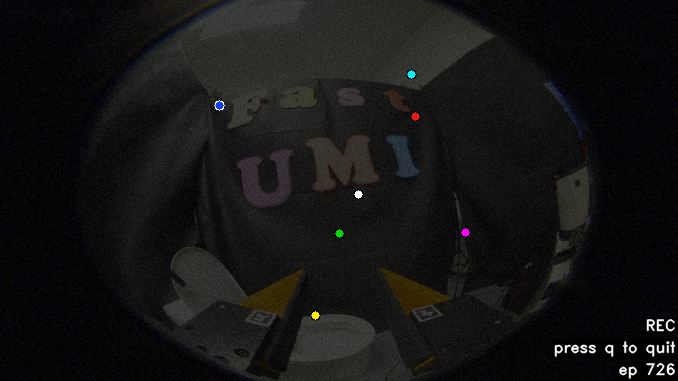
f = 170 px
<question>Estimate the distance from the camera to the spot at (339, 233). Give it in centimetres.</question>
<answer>Approximately 73.6 centimetres.</answer>
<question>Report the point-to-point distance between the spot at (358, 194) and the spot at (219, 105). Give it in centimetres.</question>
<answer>approx 120.6 centimetres</answer>
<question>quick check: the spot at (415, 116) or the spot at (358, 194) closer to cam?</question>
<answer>It looks like the spot at (358, 194) is nearer.</answer>
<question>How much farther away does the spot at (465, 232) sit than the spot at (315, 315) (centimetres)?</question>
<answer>Depth difference is 30.3 centimetres.</answer>
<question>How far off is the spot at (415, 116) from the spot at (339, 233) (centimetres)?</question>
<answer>Looks like 103.2 centimetres.</answer>
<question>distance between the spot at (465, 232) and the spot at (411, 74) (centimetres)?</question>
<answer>Just about 192.1 centimetres.</answer>
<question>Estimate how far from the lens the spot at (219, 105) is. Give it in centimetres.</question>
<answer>79.1 centimetres from the camera.</answer>
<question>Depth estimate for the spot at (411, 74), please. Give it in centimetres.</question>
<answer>It's about 134.6 centimetres away.</answer>
